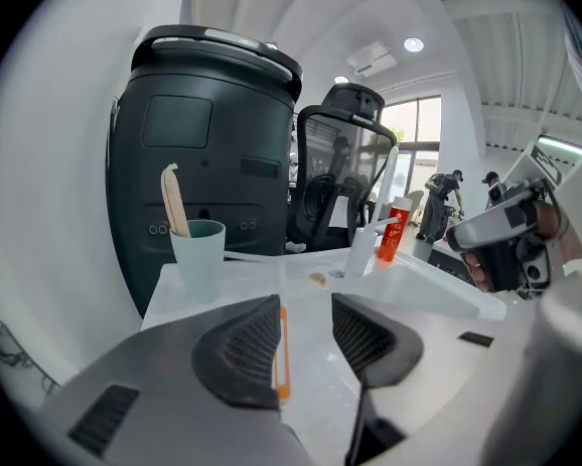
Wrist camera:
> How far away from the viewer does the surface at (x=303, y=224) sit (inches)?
30.0 inches
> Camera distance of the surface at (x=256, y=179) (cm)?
39.4 centimeters
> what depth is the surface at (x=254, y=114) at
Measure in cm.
32.5 centimeters
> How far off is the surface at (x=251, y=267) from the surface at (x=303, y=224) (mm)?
487 millimeters
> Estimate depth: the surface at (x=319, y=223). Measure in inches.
28.7 inches
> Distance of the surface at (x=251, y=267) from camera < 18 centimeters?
no
